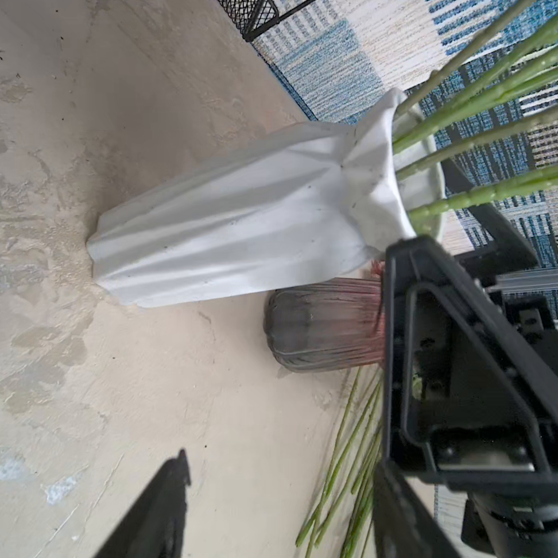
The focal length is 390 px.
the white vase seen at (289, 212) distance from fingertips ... 121 millimetres
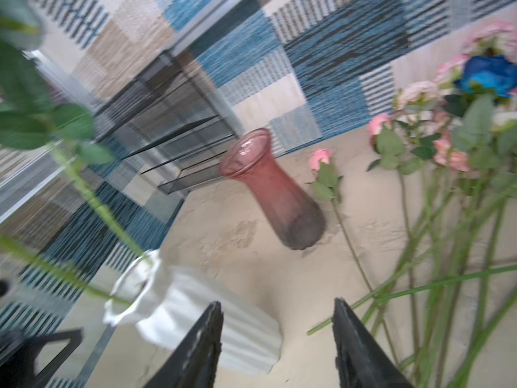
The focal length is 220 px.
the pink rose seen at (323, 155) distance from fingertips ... 447 millimetres
